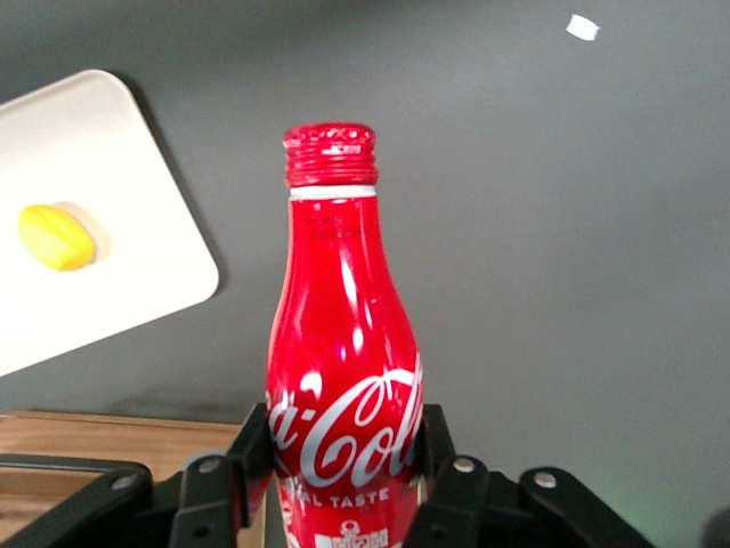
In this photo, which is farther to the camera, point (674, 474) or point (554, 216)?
point (674, 474)

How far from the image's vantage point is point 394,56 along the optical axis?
0.459 metres

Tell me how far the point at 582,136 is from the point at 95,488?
533 millimetres

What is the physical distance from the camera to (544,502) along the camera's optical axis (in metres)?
0.092

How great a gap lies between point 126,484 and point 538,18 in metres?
0.528

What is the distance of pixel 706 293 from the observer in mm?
550

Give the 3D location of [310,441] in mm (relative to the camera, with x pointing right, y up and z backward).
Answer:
(-17, -47, -123)

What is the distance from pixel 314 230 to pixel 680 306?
1.961 feet

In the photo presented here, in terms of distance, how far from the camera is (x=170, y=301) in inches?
20.66

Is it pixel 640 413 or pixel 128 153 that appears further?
pixel 640 413

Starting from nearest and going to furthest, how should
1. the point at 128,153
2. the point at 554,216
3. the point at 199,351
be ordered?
the point at 128,153 < the point at 554,216 < the point at 199,351

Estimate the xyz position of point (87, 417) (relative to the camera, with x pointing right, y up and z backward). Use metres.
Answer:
(-0.363, -0.183, -0.558)

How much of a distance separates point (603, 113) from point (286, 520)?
0.515m

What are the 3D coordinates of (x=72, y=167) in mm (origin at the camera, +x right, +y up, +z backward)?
(-327, 118, -478)

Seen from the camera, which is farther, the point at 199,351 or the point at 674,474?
the point at 674,474

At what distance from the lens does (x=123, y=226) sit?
1.634ft

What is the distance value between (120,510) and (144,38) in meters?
0.491

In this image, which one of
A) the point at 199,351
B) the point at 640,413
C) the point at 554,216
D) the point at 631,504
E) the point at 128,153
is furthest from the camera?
the point at 631,504

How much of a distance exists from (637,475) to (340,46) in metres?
0.694

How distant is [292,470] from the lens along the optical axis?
0.423 ft

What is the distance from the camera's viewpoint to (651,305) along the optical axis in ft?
1.810

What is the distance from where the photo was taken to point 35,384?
21.76 inches

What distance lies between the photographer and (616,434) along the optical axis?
23.87 inches
